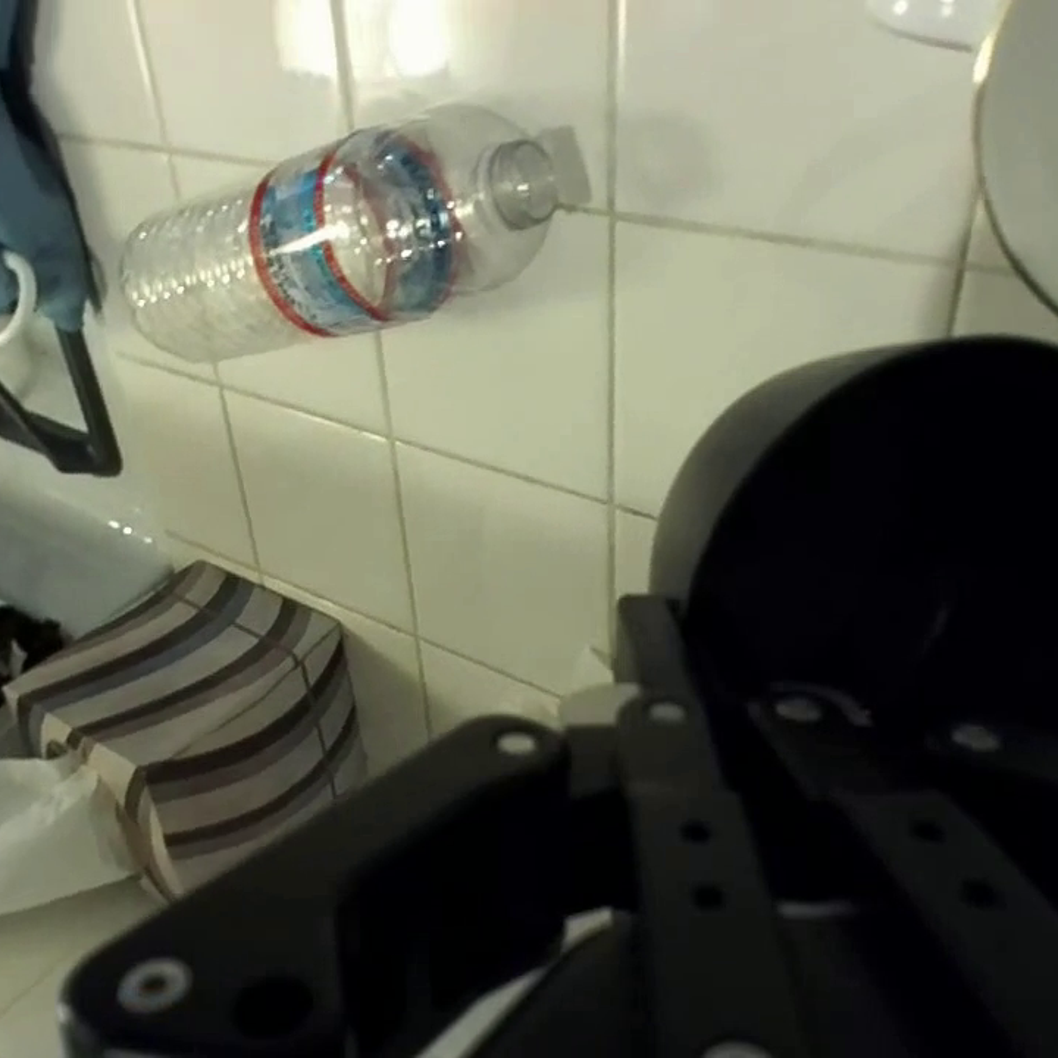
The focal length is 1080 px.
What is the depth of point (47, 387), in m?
0.646
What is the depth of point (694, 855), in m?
0.095
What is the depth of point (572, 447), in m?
0.415
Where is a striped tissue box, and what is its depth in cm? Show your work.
Pixel: (193, 700)
Edge pixels: (105, 785), (342, 631)
Span in the image = √((342 - 105)² + (785 - 631)²) = 283 px
Physical span ≈ 13.6 cm
Depth = focal length · physical span / span in the image = 1080 · 13.6 / 283 = 51.9 cm
